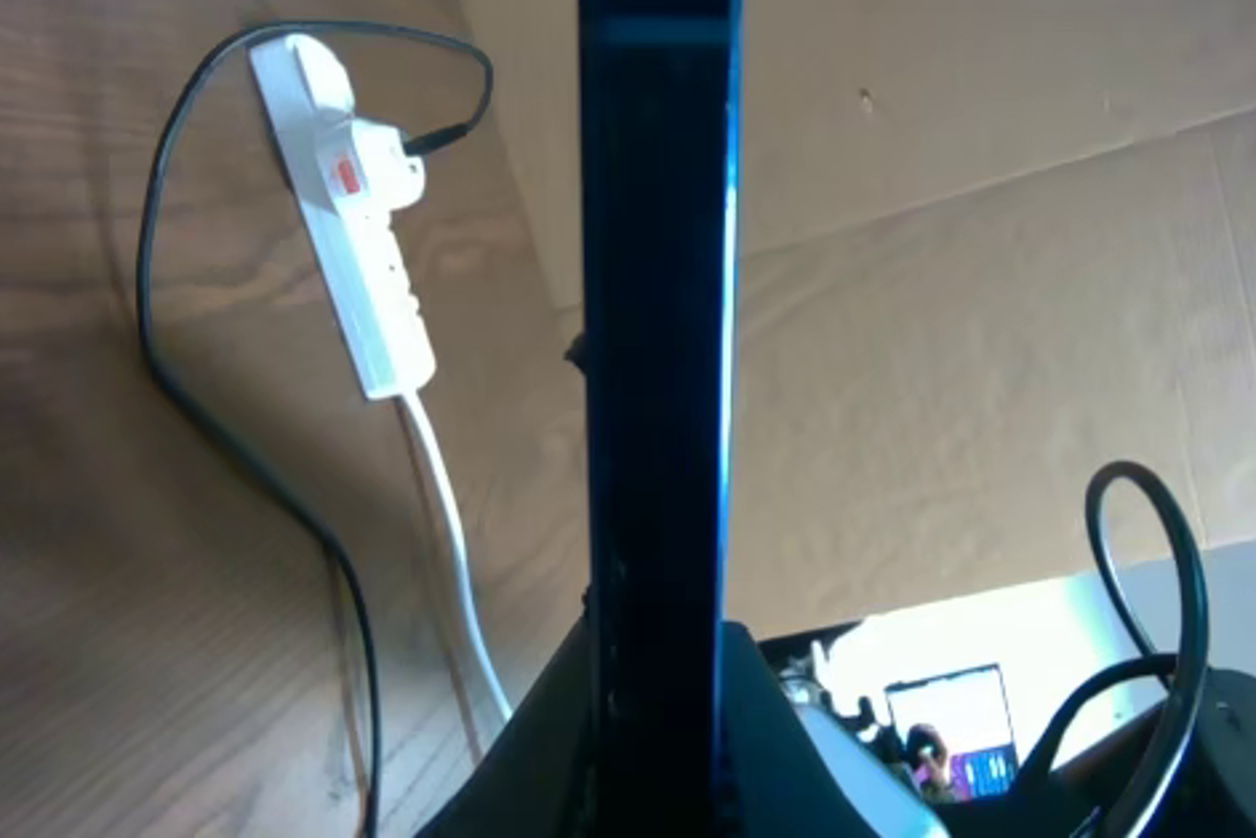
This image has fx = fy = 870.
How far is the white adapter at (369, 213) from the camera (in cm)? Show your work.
Real size ≈ 20.5 cm
Opposite edges: (308, 39), (428, 378)
Size in pixels = √((428 − 308)² + (378 − 39)²) = 360 px
Depth = focal length × real size ÷ size in pixels = 870 × 20.5 ÷ 360 = 49.5 cm
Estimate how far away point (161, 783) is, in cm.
30.0
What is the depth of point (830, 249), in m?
0.90
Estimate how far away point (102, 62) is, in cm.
35.9
